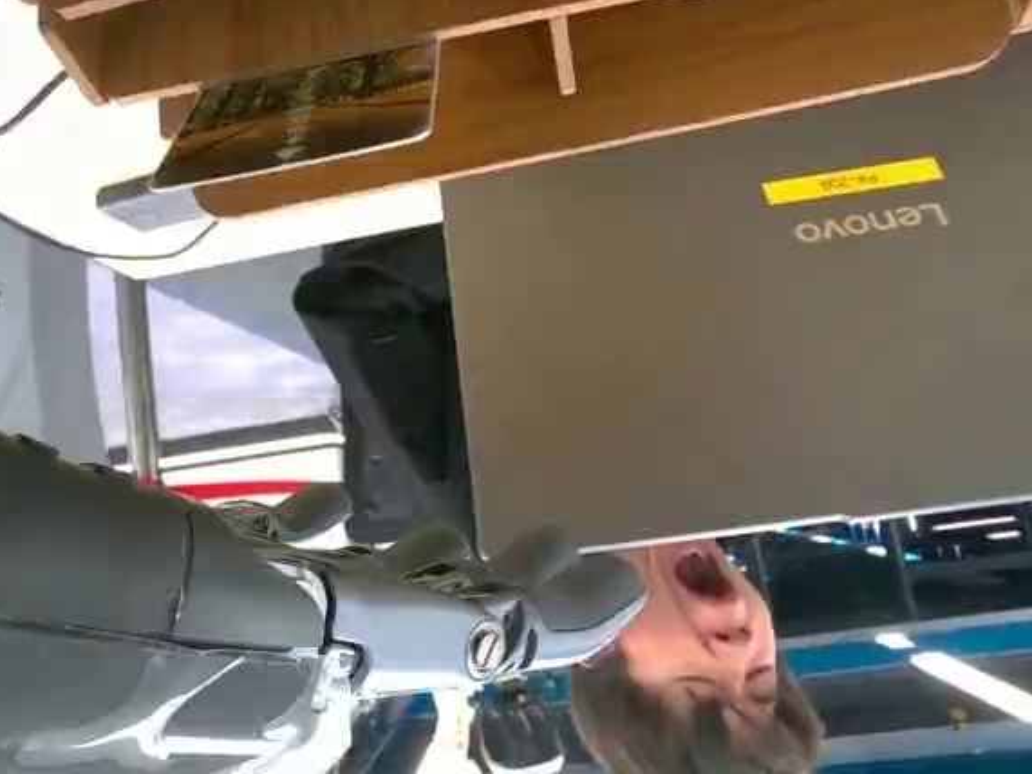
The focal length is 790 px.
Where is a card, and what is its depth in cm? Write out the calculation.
Pixel: (304, 109)
Opposite edges: (173, 143), (436, 88)
Span in the image = √((436 − 173)² + (143 − 88)²) = 269 px
Actual span ≈ 5.4 cm
Distance = focal length × actual span / span in the image = 790 × 5.4 / 269 = 15.9 cm
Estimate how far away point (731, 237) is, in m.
0.325
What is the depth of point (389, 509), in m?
0.957
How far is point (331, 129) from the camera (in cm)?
14.4
